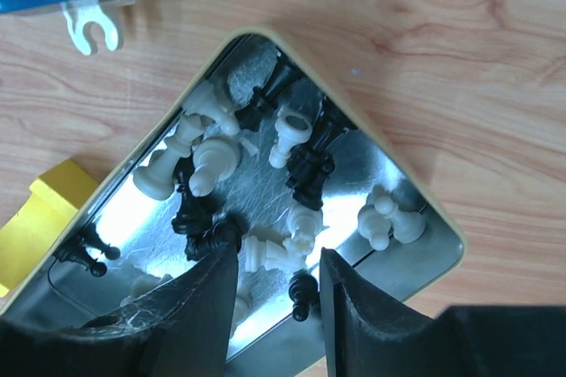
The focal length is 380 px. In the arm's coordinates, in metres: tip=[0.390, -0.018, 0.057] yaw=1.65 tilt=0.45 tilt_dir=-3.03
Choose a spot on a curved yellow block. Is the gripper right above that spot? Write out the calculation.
Curved yellow block: at (1, 263)
Spot straight below the gripper: (281, 210)
Offset right in the picture ~ -0.141 m
Offset up in the picture ~ -0.022 m
Picture right, in the arm's axes = (cos(yaw), sin(yaw)) = (cos(1.65), sin(1.65)) = (-0.079, 0.997)
Picture up, in the arm's axes = (-sin(yaw), cos(yaw)) = (-0.997, -0.079)
Move = offset right * picture right + offset up * picture up = -0.141 * (-0.079, 0.997) + (-0.022) * (-0.997, -0.079) = (0.033, -0.139) m
Goal = tip + move = (0.390, -0.018) + (0.033, -0.139) = (0.423, -0.157) m
Distance to move = sqrt(0.033**2 + (-0.139)**2) = 0.143 m
Lined up (within 0.02 m)? 0.143 >= 0.02, so no
